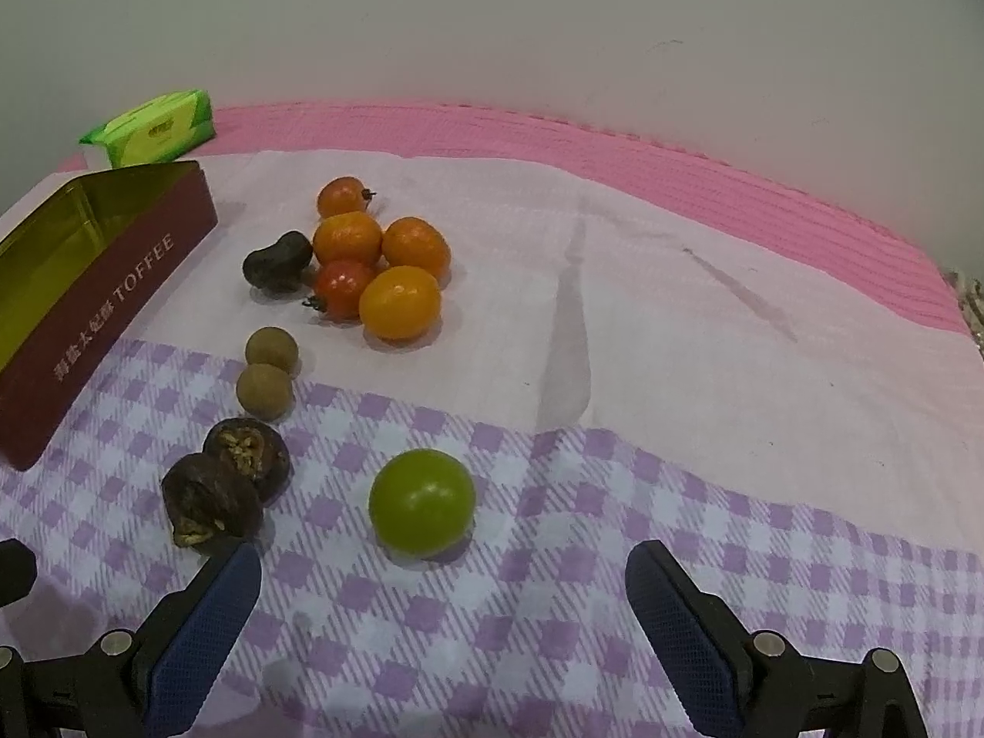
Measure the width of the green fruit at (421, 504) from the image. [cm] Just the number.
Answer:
3.5
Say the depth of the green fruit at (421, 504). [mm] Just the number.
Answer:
152
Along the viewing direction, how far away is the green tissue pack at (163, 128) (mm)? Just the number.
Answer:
372
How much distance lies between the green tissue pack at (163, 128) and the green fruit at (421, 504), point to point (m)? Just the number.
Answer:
0.482
